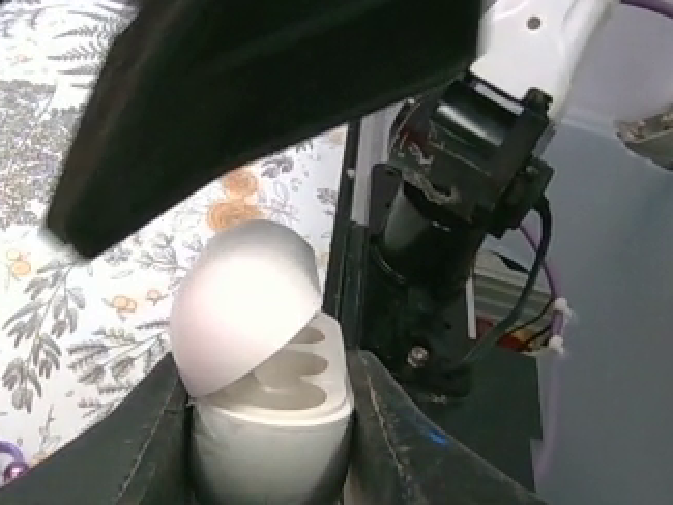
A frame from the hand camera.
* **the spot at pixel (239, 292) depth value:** 111 mm
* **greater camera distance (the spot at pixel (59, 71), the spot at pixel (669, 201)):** the spot at pixel (669, 201)
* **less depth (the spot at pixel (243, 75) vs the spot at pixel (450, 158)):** the spot at pixel (243, 75)
